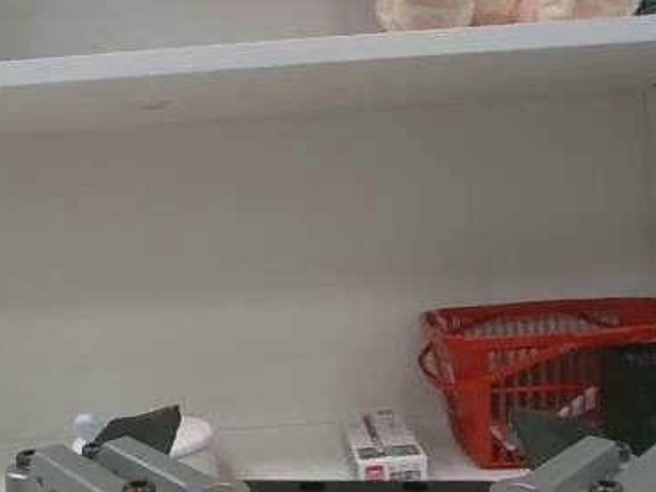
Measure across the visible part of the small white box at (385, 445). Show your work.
Physical size ~ 6.1 cm
Edges: (348, 445), (419, 445)
Size in the image = 419 - 348 = 71 px
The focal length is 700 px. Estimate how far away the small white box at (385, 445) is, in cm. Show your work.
Depth = focal length * physical size / size in the image = 700 * 6.1 / 71 = 60.1 cm
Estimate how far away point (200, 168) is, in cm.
73.0
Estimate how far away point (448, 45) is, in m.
0.48
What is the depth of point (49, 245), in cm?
73.9
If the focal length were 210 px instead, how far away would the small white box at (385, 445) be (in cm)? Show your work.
Depth = focal length * physical size / size in the image = 210 * 6.1 / 71 = 18.0 cm
